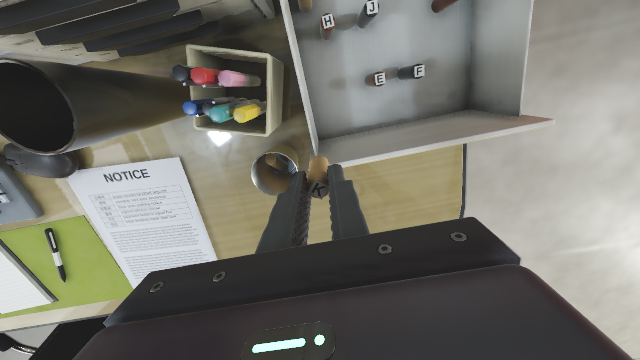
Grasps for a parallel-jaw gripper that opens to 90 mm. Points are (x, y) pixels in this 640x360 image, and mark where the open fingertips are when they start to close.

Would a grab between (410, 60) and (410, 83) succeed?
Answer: Yes

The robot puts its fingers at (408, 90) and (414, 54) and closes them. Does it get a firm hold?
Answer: Yes

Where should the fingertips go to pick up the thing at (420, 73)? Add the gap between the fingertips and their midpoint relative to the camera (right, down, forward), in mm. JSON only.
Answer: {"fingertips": [[409, 87], [410, 56]], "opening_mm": 38, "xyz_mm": [122, -146, 312]}

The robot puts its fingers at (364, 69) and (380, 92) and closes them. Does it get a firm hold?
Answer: Yes

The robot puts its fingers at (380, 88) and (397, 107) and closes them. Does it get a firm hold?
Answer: No

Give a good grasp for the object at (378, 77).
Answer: [[373, 94], [374, 63]]

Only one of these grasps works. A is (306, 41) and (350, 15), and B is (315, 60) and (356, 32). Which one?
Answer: A

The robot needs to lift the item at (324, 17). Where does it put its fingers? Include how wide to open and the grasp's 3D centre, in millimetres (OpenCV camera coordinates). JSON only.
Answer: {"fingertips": [[312, 27], [342, 29]], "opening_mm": 39, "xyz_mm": [10, -193, 293]}

